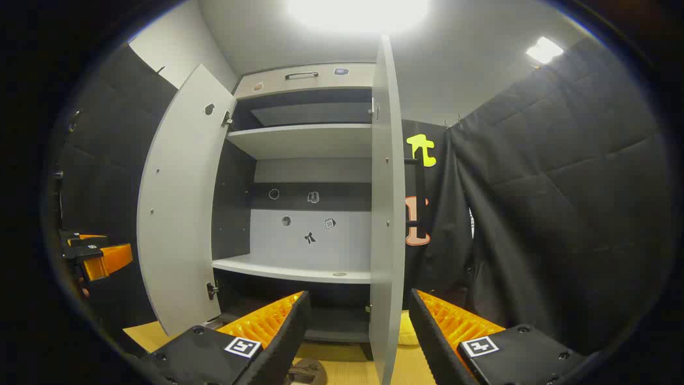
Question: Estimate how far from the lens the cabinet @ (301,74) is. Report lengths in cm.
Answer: about 60.3 centimeters

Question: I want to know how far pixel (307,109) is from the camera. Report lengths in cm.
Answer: about 69.5 centimeters

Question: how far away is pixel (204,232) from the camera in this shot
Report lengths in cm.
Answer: about 48.4 centimeters

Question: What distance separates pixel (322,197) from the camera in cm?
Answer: about 79.2 centimeters

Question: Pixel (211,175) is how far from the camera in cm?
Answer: about 52.0 centimeters

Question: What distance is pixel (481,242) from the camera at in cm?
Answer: about 92.4 centimeters

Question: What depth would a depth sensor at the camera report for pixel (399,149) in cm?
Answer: about 24.9 centimeters

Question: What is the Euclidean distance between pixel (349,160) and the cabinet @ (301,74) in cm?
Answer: about 42.0 centimeters

